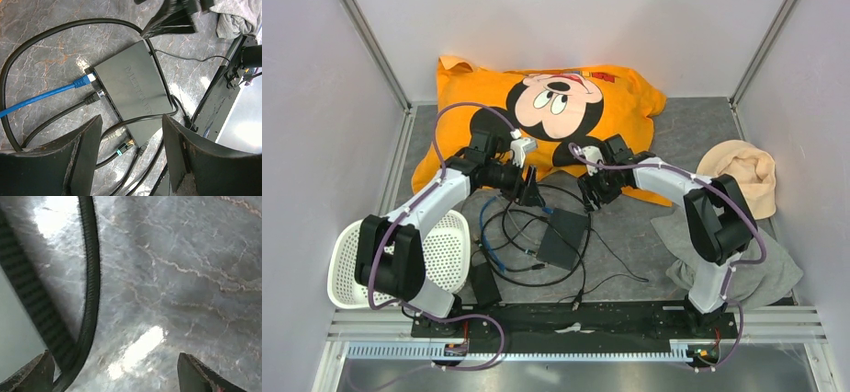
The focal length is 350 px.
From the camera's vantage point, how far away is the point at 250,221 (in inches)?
5.83

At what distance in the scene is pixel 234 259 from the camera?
0.505 feet

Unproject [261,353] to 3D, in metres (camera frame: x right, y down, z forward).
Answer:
(0.061, 0.028, 0.163)

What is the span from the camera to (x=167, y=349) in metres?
0.174

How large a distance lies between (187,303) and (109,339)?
0.045m

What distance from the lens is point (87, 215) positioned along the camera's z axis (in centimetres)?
14.6

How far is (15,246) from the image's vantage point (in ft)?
0.560

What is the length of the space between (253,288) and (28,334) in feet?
0.345

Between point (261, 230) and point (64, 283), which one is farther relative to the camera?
point (64, 283)

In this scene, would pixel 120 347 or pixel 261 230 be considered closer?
pixel 261 230

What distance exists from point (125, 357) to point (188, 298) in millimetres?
46

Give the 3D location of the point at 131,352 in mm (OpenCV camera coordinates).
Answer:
(0, 31, 180)

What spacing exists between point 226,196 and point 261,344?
69mm

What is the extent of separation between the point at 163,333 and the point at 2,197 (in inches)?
4.10

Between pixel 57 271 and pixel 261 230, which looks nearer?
pixel 261 230

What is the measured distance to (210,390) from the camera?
0.102m

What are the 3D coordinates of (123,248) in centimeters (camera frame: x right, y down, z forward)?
(-0.4, -2.1, 16.4)

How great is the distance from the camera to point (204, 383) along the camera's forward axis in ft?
0.350

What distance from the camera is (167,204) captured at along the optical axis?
15.4 cm

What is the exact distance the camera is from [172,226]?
156 millimetres
